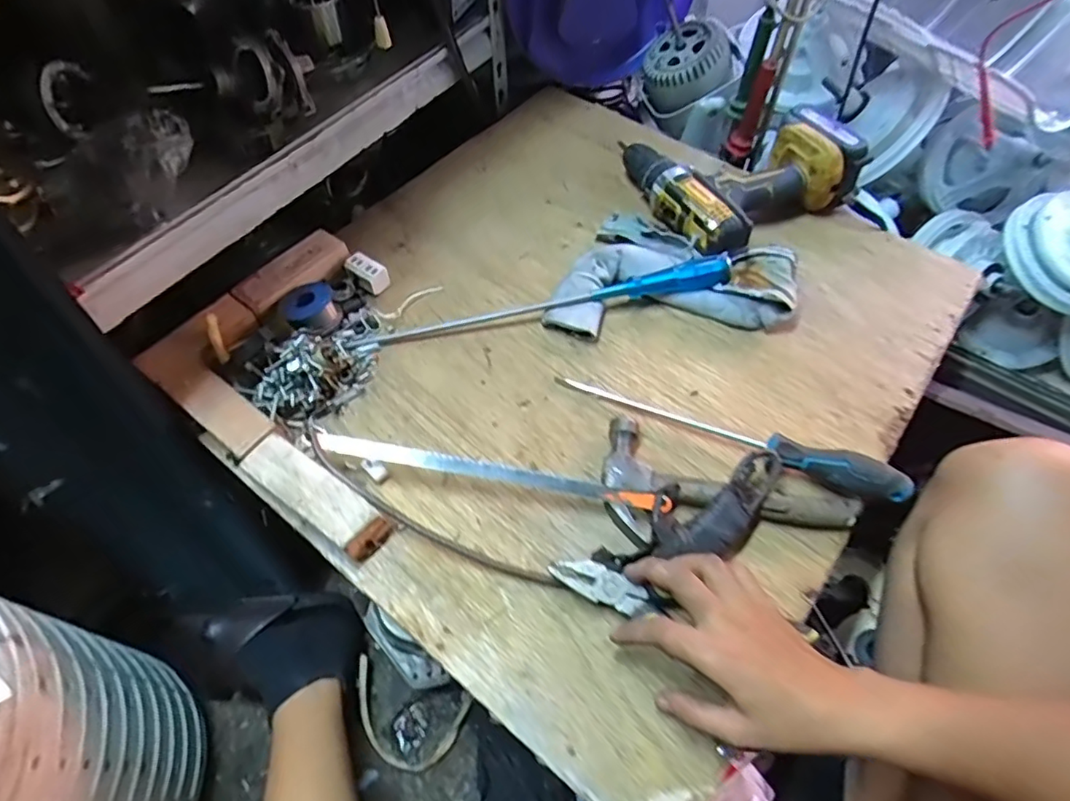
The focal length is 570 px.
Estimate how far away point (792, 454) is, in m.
0.487
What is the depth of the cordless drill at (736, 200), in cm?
65.8
